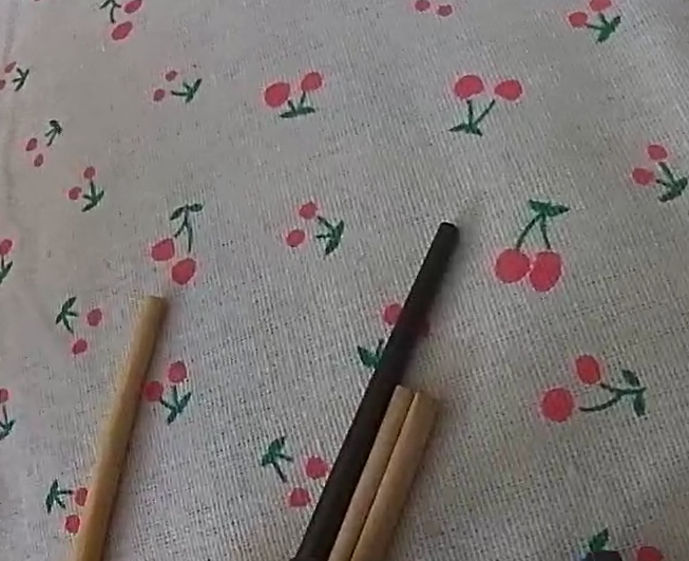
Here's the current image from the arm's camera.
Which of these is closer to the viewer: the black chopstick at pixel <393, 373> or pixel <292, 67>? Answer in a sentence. Depth-wise, of the black chopstick at pixel <393, 373> and pixel <292, 67>, the nearer is the black chopstick at pixel <393, 373>.
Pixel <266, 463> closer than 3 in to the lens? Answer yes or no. no
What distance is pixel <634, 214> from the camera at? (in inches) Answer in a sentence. Along the camera's viewing axis, pixel <634, 214> is 5.3 in out.
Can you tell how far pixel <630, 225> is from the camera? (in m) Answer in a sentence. The range from the camera to pixel <630, 225> is 0.135 m.
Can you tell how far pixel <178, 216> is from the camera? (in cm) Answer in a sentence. Measured from the camera, pixel <178, 216> is 16.9 cm away.
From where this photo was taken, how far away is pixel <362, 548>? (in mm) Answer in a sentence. The distance from the camera to pixel <362, 548> is 128 mm.
